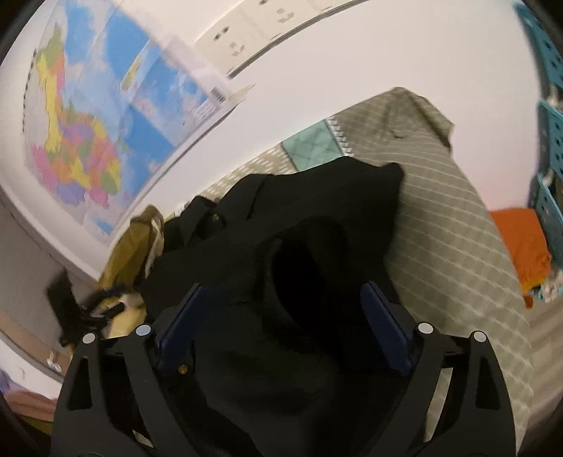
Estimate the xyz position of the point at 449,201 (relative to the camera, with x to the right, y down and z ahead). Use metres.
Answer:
(0.146, -0.023, 0.147)

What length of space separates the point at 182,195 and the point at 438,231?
50.3 cm

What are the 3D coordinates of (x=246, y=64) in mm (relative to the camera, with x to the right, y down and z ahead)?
(-54, -249, 258)

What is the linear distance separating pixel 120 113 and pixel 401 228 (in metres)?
0.510

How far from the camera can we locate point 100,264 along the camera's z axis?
3.062ft

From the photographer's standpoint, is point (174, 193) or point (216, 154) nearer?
point (216, 154)

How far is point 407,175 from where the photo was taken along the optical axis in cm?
19.1

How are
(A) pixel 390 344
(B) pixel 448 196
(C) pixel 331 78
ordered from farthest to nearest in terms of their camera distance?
(C) pixel 331 78 → (B) pixel 448 196 → (A) pixel 390 344

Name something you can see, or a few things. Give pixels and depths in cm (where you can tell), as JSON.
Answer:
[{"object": "map", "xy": [99, 123]}, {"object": "grey checked cover", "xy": [450, 246], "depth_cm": 12.8}, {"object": "black coat", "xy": [317, 218]}]

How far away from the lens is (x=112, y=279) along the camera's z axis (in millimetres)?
413

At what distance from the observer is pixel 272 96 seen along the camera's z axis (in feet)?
0.969

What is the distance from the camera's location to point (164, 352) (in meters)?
0.062

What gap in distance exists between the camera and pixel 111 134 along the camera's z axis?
339 mm

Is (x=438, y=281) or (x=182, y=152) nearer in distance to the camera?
(x=438, y=281)

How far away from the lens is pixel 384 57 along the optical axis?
219 mm

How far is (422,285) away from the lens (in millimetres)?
129

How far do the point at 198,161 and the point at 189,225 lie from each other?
0.139 m

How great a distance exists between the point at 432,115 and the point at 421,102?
0.026m
